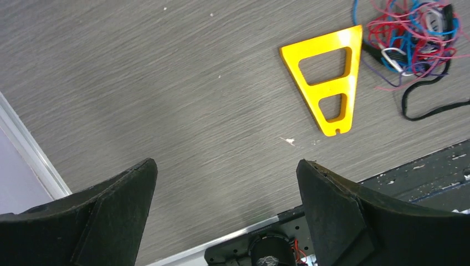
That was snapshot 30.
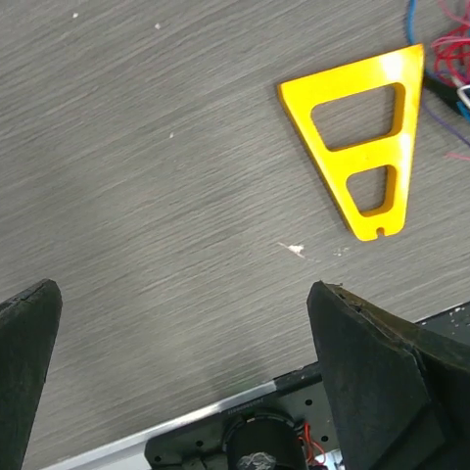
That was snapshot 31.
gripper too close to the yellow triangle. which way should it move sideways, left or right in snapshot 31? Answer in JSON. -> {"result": "left"}
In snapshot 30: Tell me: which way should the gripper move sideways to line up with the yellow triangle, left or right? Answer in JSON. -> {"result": "right"}
